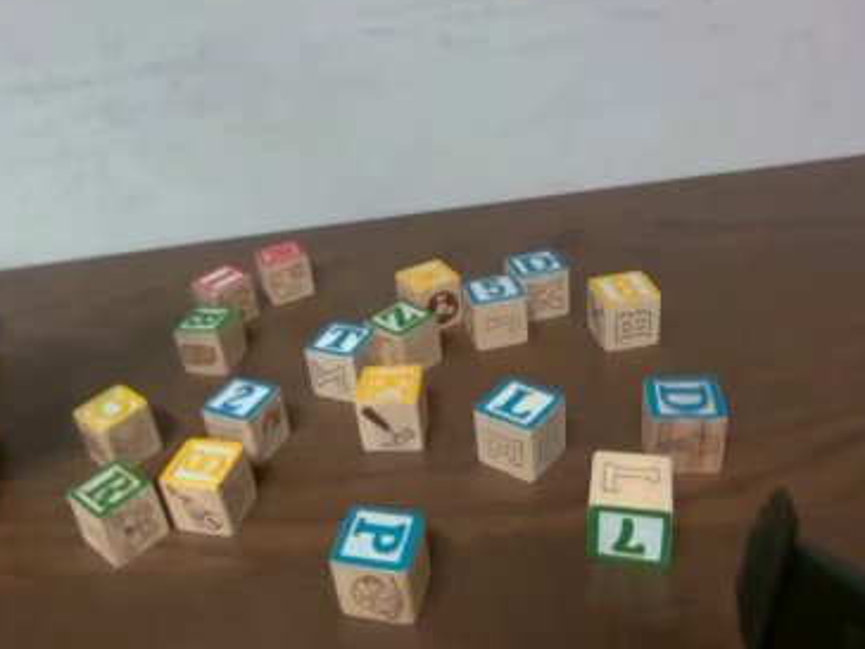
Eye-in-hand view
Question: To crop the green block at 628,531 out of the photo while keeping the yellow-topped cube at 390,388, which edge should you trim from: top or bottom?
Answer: bottom

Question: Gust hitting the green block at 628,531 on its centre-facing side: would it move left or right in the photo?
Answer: right

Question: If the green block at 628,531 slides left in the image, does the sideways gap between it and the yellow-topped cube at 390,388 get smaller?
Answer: yes

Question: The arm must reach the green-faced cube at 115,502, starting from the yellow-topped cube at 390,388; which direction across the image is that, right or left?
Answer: left

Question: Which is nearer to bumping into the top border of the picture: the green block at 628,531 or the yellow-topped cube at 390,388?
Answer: the yellow-topped cube

